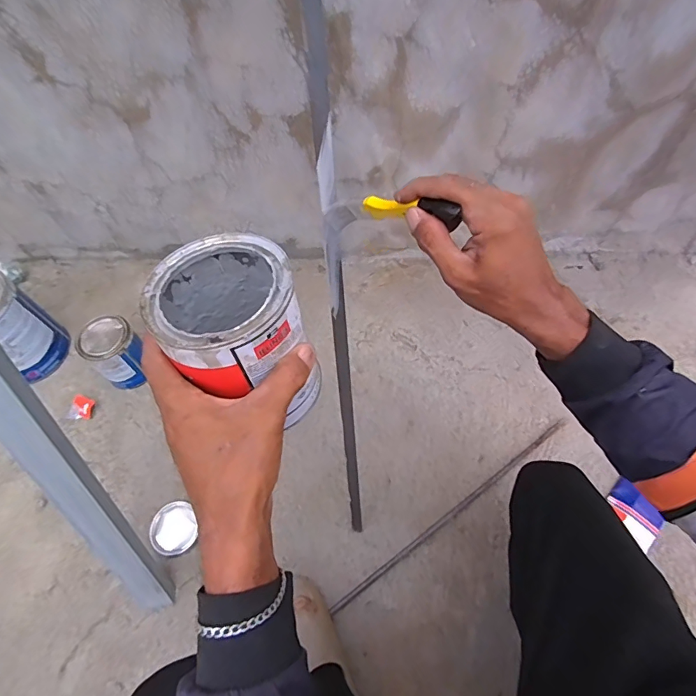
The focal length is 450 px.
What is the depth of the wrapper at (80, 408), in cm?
94.0
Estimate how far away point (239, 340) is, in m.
0.299
